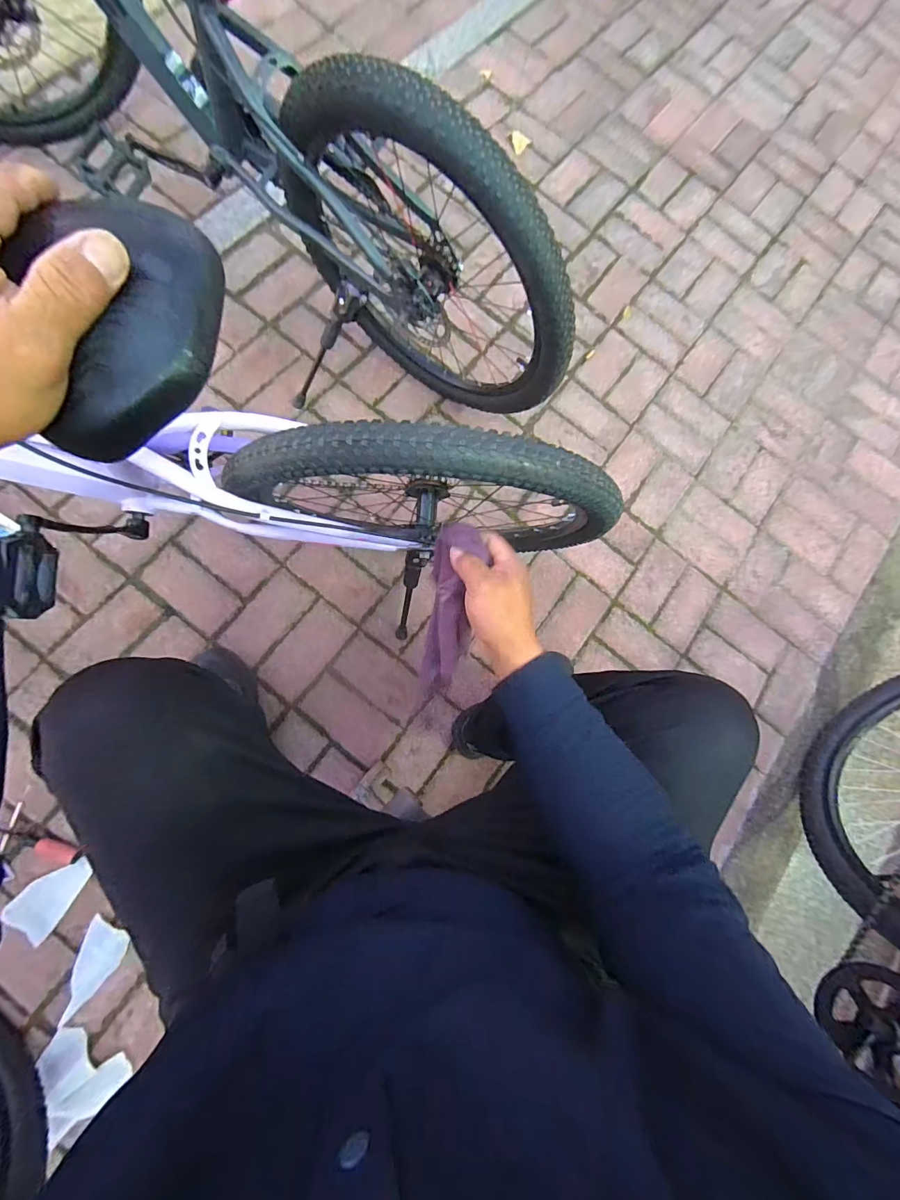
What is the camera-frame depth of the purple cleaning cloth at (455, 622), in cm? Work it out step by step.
Opposite edges: (461, 522), (442, 693)
True size parallel to the image plane ≈ 20.1 cm
Size in pixels = √((461 − 442)² + (693 − 522)²) = 172 px
Focal length ≈ 440 px
Distance from the camera = focal length × true size / size in pixels = 440 × 20.1 / 172 = 51.4 cm
